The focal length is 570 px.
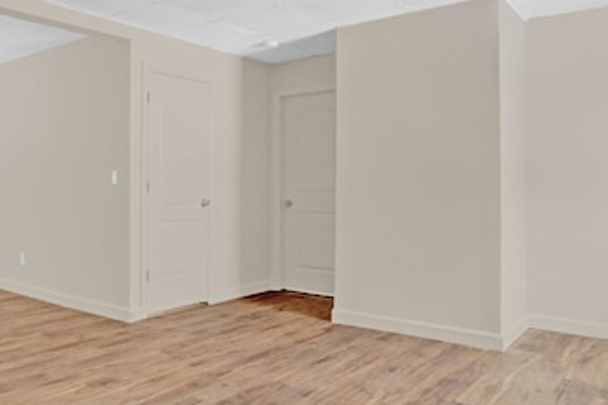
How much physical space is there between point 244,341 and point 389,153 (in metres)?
1.95

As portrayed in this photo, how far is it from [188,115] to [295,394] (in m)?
3.08

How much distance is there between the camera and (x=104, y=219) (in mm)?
5121

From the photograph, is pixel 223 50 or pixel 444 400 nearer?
pixel 444 400

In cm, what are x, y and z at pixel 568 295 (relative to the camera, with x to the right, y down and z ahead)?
(208, 74, 519)

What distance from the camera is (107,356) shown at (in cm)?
394

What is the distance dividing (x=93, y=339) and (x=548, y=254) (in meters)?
3.78

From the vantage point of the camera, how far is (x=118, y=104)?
196 inches

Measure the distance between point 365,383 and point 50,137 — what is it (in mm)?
3953

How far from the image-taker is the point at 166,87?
528cm

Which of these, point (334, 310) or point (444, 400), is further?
point (334, 310)

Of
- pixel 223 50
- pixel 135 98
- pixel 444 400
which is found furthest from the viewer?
pixel 223 50

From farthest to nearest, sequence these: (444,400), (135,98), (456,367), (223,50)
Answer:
(223,50) > (135,98) > (456,367) > (444,400)

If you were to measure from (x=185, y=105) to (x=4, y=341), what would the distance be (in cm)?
269

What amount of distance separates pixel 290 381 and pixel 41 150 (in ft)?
12.3

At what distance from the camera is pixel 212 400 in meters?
3.26

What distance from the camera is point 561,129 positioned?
5111mm

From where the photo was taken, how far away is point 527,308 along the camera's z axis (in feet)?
17.4

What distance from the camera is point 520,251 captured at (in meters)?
5.08

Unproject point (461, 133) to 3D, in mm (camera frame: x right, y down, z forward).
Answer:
(1170, -543, 4680)

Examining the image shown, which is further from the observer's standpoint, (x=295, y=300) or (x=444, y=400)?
(x=295, y=300)

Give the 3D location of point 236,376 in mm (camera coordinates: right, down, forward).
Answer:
(-446, 1102, 3694)

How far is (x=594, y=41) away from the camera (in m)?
4.98
